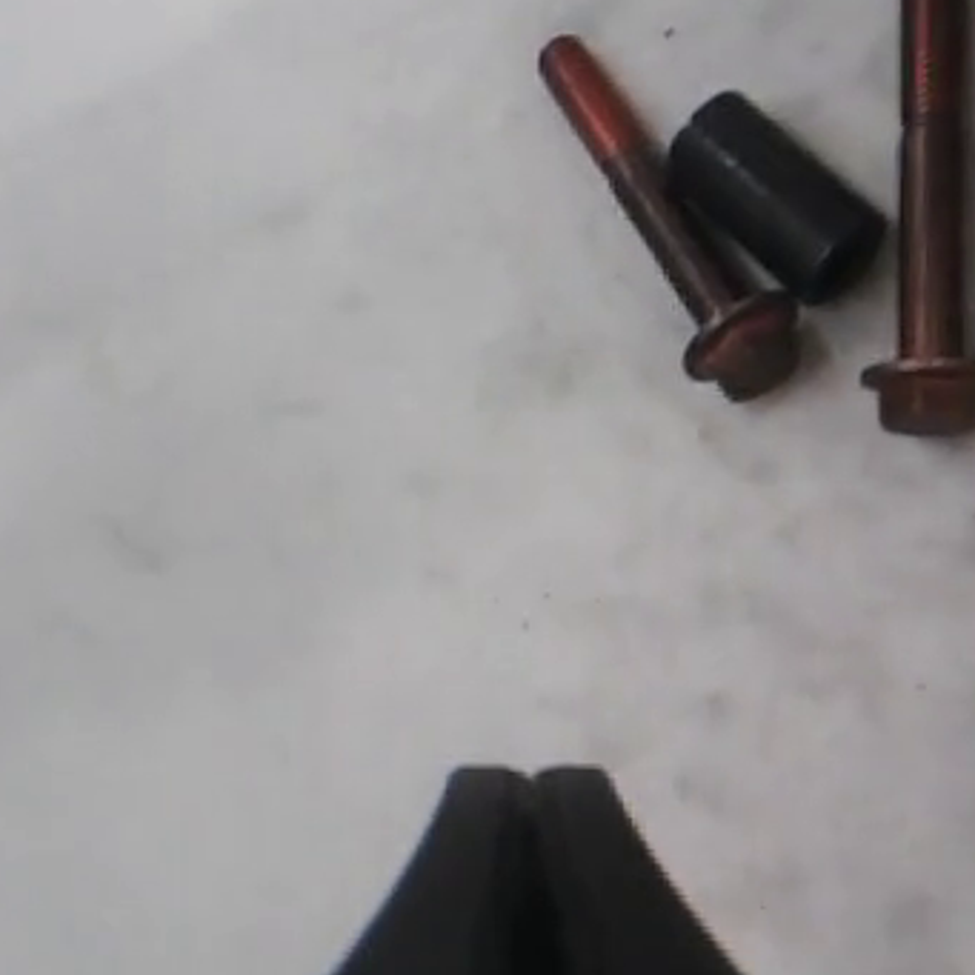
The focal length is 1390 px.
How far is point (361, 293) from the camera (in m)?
0.265
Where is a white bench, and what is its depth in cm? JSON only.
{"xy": [50, 284], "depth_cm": 30.5}
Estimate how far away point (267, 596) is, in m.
0.274
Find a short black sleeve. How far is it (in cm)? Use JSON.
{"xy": [779, 198], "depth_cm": 21.1}
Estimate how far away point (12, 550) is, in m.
0.307
